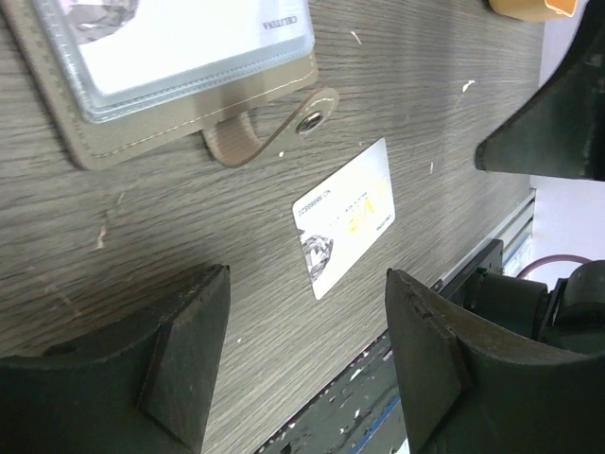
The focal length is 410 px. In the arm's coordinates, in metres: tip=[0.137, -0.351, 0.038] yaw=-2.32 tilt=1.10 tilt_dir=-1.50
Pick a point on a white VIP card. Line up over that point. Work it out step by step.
White VIP card: pixel (343, 213)
Going straight down, the gripper lands at: (254, 267)
Offset right in the image ≈ 0.062 m
Offset up in the image ≈ 0.015 m
Image right, in the arm's axes = (cos(yaw), sin(yaw)) = (cos(-2.32), sin(-2.32)) = (-0.681, -0.732)
Image up, in the arm's axes = (-sin(yaw), cos(yaw)) = (0.732, -0.681)
Move = offset right × image right + offset up × image up = 0.062 × (-0.681, -0.732) + 0.015 × (0.732, -0.681) = (-0.031, -0.056) m
New position = tip + move = (0.137, -0.351) + (-0.031, -0.056) = (0.106, -0.407) m
Length of the move = √((-0.031)² + (-0.056)²) = 0.064 m
Lined up already (within 0.02 m)? 0.064 ≥ 0.02, so no
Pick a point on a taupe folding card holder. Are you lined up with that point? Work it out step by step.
Taupe folding card holder: pixel (132, 96)
Going straight down, the gripper lands at: (254, 267)
Offset right in the image ≈ -0.054 m
Offset up in the image ≈ 0.059 m
Image right, in the arm's axes = (cos(yaw), sin(yaw)) = (cos(-2.32), sin(-2.32)) = (-0.681, -0.732)
Image up, in the arm's axes = (-sin(yaw), cos(yaw)) = (0.732, -0.681)
Move = offset right × image right + offset up × image up = -0.054 × (-0.681, -0.732) + 0.059 × (0.732, -0.681) = (0.080, -0.001) m
New position = tip + move = (0.137, -0.351) + (0.080, -0.001) = (0.217, -0.352) m
Length of the move = √(0.080² + (-0.001)²) = 0.080 m
Lined up (within 0.02 m)? 0.080 ≥ 0.02, so no
